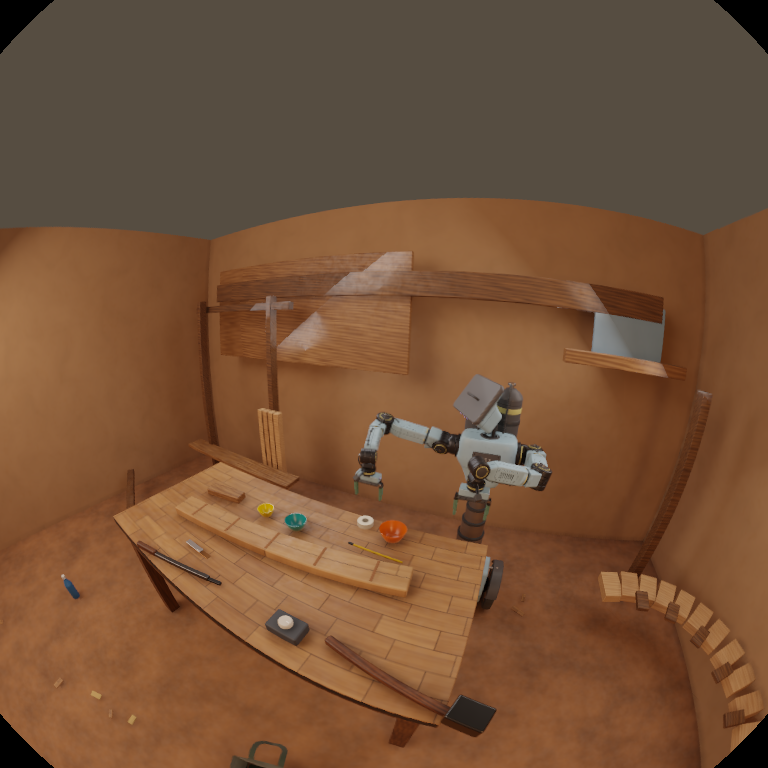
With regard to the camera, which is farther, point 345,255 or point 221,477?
point 345,255

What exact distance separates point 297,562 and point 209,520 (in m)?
0.534

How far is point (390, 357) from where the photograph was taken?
223.6cm

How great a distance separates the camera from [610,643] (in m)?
1.054

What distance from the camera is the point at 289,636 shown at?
71.7cm

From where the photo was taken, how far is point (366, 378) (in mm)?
2686

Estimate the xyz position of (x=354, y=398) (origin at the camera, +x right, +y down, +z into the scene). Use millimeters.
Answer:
(-269, 132, 2774)

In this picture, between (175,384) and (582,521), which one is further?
(175,384)

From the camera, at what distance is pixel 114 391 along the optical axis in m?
2.295

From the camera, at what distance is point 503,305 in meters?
2.123

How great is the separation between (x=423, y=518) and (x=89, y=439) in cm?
346.7

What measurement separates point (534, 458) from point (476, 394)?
40.3 centimetres

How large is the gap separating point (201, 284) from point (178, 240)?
653 mm

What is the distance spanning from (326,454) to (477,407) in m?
2.095

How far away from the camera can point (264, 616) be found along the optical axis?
819mm

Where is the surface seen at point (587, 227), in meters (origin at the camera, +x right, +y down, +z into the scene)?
(1.530, -1.177, 1.726)

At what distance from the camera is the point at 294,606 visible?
89.0 cm

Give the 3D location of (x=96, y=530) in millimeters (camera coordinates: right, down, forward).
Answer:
(-2690, 1371, 1703)

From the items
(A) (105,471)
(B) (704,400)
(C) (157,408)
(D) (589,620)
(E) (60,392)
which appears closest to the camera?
(B) (704,400)

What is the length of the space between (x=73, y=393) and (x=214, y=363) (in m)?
1.871

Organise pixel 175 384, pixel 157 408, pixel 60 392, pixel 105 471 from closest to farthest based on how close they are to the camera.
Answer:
pixel 60 392 < pixel 105 471 < pixel 157 408 < pixel 175 384

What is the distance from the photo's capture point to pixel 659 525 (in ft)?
4.000

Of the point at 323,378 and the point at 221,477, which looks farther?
the point at 323,378
